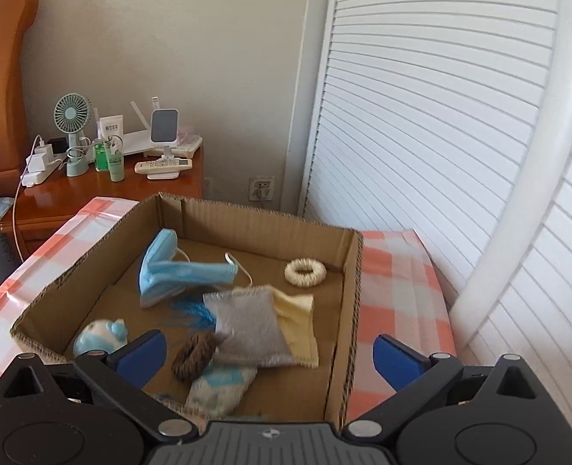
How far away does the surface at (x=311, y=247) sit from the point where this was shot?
That's 36.9 cm.
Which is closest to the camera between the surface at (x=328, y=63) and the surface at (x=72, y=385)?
It looks like the surface at (x=72, y=385) is nearer.
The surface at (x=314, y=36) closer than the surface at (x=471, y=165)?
no
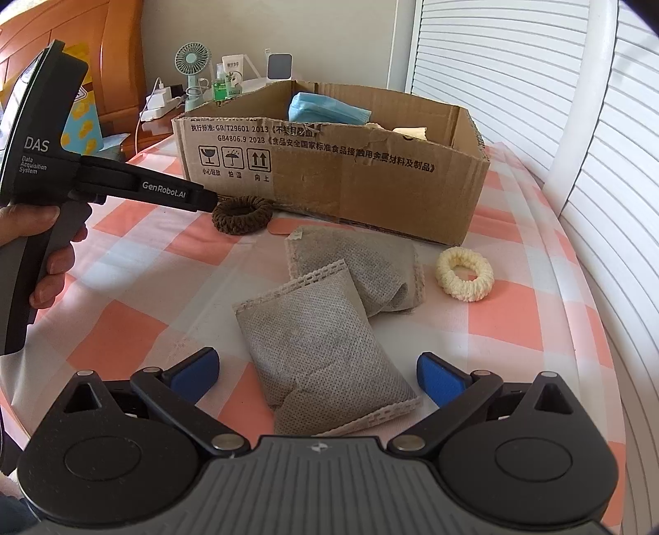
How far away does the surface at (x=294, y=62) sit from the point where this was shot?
That's 80.9 cm.
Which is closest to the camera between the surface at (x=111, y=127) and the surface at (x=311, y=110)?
It looks like the surface at (x=311, y=110) is nearer.
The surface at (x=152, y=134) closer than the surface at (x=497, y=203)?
no
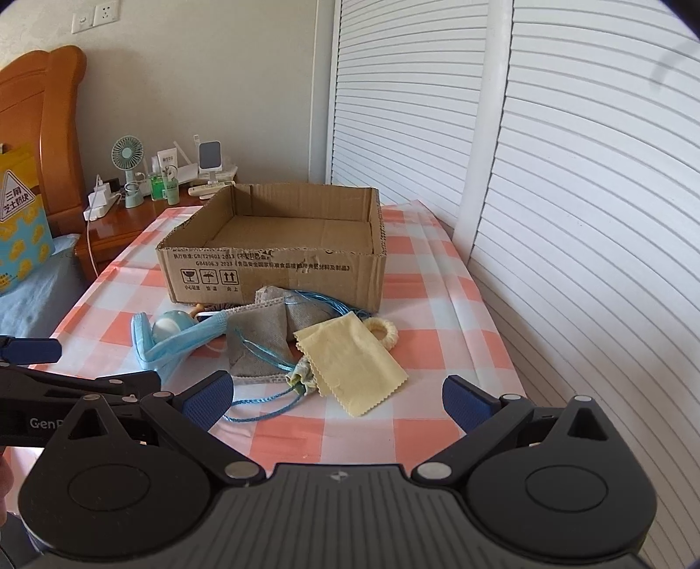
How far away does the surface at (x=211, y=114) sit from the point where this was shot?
That's 88.5 cm.
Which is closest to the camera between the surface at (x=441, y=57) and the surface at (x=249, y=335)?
It looks like the surface at (x=249, y=335) is nearer.
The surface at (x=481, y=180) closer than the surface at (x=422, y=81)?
yes
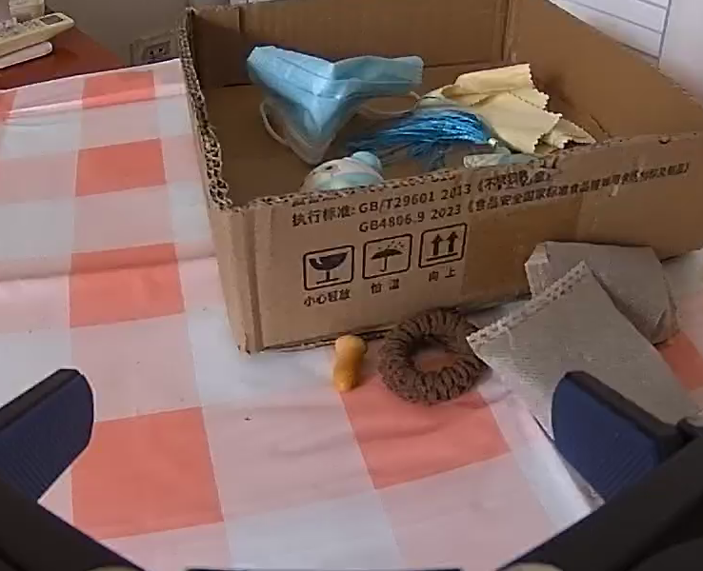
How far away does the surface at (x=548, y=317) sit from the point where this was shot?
That's 27.6 cm.
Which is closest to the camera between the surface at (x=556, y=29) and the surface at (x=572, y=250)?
It looks like the surface at (x=572, y=250) is nearer.
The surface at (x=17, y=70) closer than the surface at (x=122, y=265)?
no
